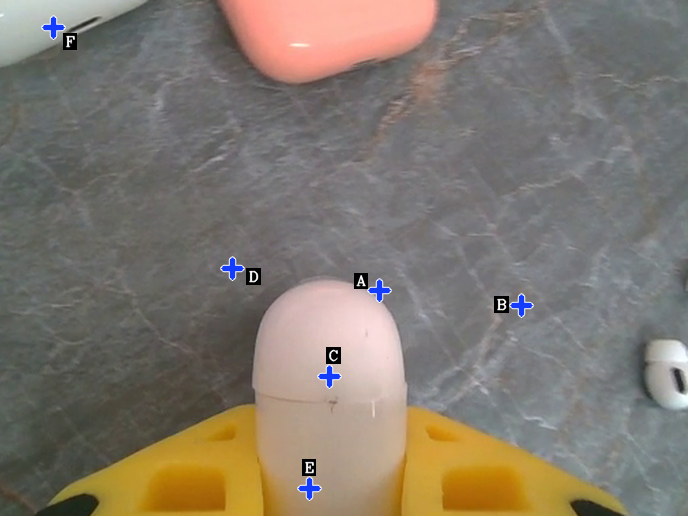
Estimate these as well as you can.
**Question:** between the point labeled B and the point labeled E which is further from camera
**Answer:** The point labeled B

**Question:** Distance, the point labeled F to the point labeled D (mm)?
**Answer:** Roughly 66 millimeters

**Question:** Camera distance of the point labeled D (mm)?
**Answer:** Roughly 131 millimeters

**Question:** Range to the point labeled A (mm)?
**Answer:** Roughly 147 millimeters

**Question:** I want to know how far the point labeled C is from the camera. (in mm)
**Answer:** Roughly 67 millimeters

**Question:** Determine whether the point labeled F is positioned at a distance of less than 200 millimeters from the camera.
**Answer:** Yep

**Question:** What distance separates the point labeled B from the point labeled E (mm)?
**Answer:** Roughly 117 millimeters

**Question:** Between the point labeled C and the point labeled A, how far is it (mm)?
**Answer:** Roughly 81 millimeters

